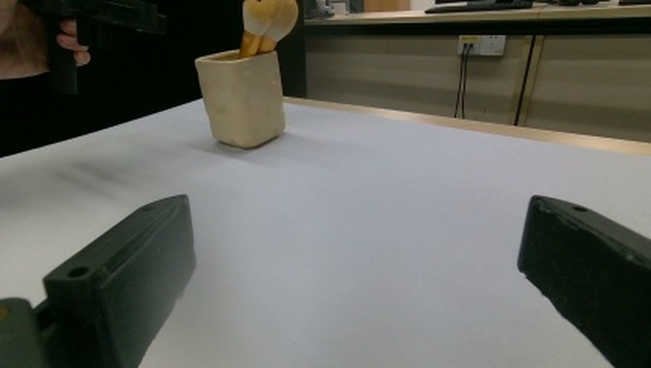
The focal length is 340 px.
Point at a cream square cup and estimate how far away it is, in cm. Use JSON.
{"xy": [240, 85], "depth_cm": 38.0}
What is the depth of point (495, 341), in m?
0.17
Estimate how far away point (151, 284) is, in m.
0.07
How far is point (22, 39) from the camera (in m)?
0.33
